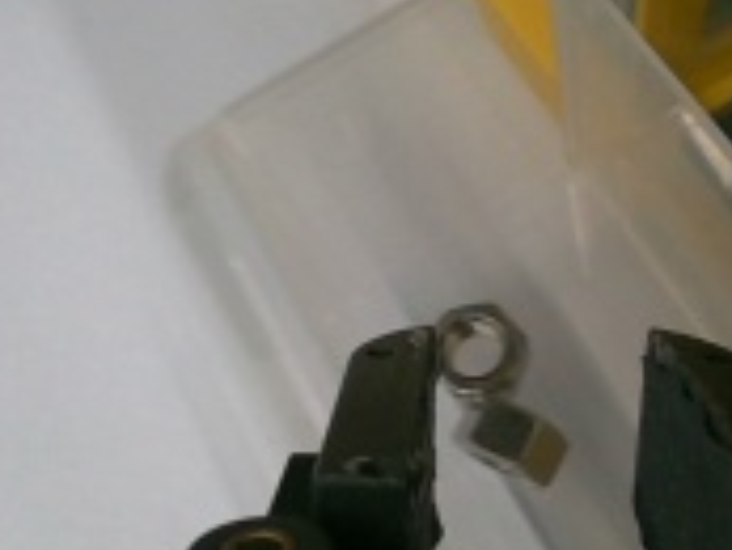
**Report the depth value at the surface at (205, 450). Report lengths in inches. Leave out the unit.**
9.7

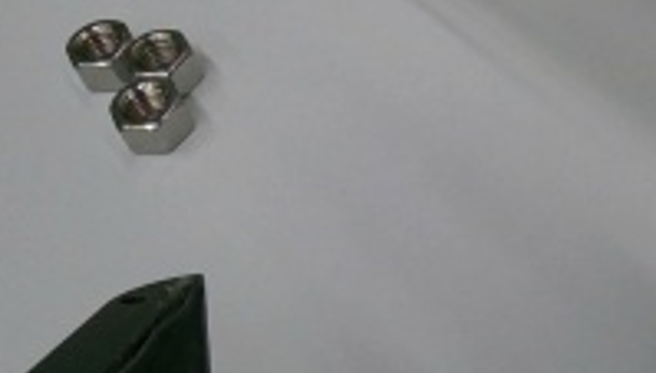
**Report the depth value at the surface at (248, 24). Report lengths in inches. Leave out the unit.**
10.1

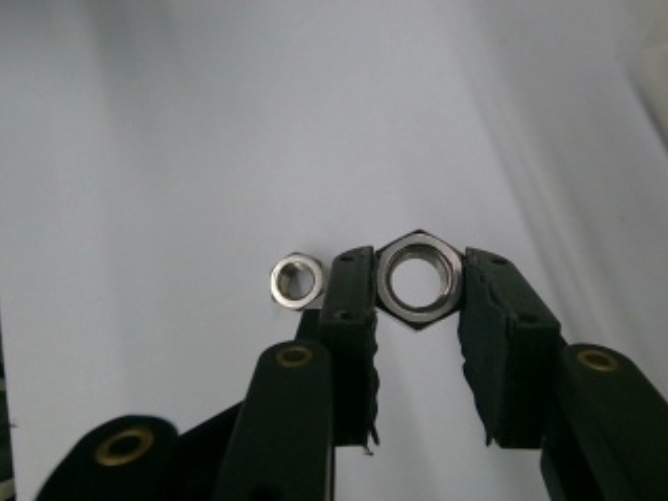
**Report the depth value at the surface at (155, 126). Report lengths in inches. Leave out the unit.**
8.7

